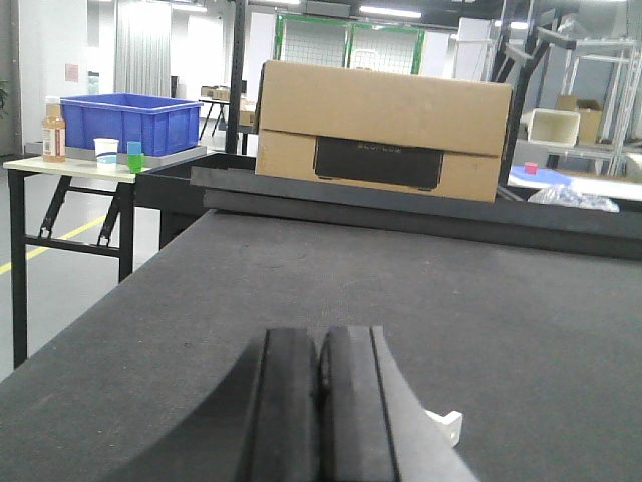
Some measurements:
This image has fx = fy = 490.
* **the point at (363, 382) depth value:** 91 mm
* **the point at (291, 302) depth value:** 592 mm
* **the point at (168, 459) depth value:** 71 mm
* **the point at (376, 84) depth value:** 926 mm
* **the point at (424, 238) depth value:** 926 mm
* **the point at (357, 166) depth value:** 951 mm
